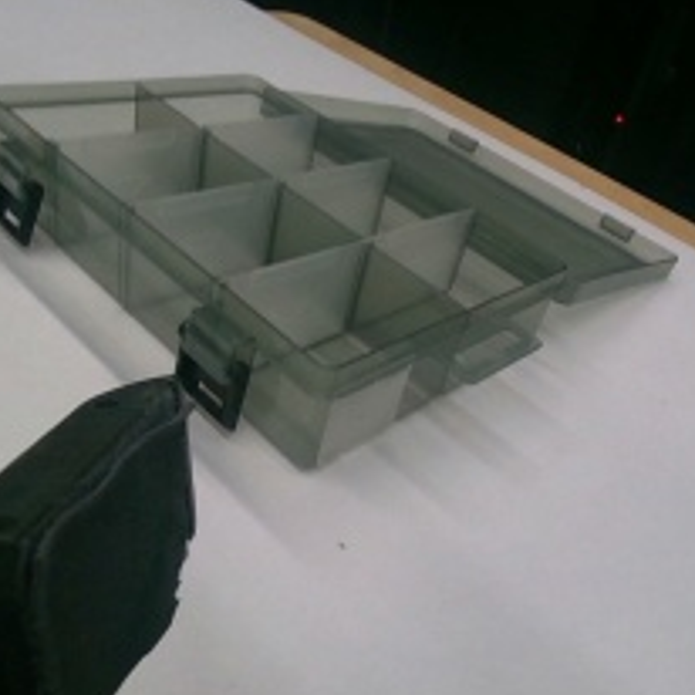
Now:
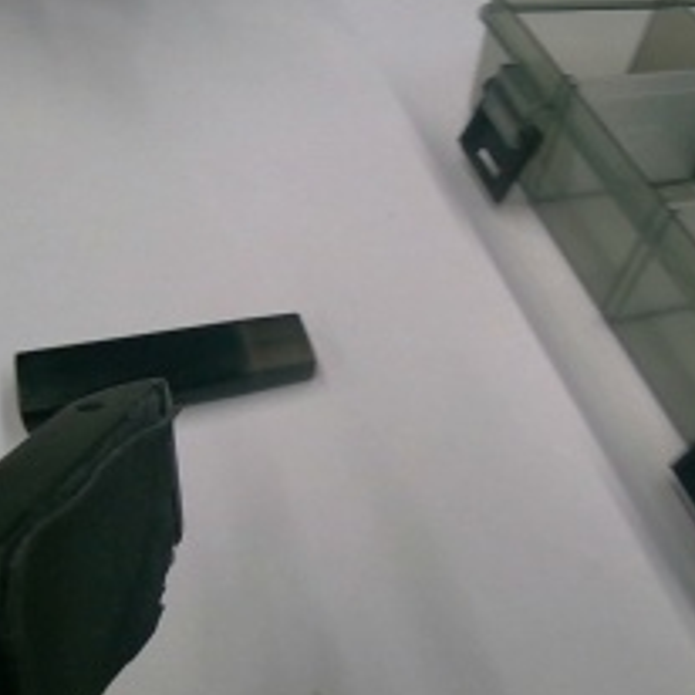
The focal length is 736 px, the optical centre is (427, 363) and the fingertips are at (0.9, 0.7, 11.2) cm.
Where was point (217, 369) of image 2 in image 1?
out of view
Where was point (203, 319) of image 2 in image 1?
out of view
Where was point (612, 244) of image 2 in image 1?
[112, 252]
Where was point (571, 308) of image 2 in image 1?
[98, 307]
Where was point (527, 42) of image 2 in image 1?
[18, 124]
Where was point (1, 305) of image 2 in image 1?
out of view
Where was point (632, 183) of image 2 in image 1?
[106, 201]
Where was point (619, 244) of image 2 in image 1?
[113, 248]
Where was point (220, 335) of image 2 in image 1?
out of view
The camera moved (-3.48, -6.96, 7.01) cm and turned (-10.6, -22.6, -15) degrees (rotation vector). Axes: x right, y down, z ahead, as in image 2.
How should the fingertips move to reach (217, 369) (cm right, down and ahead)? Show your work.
In image 1: out of view, so can't triangulate
Depth by eye ≈ 16.0 cm
Right of the camera = (x - centre x) · depth / focal length = (217 - 427) · 16.0 / 736 = -4.6 cm
Down from the camera = (y - centre y) · depth / focal length = (369 - 363) · 16.0 / 736 = 0.1 cm
Offset = (right, down, depth) - fingertips = (-4.6, 0.1, 16.0) - (0.9, 0.7, 11.2) = (-5.5, -0.6, 4.8) cm
Between the fingers? no
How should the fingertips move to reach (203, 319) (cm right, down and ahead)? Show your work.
In image 1: out of view, so can't triangulate
Depth by eye ≈ 17.7 cm
Right of the camera = (x - centre x) · depth / focal length = (203 - 427) · 17.7 / 736 = -5.4 cm
Down from the camera = (y - centre y) · depth / focal length = (319 - 363) · 17.7 / 736 = -1.1 cm
Offset = (right, down, depth) - fingertips = (-5.4, -1.1, 17.7) - (0.9, 0.7, 11.2) = (-6.3, -1.8, 6.5) cm
Between the fingers? no
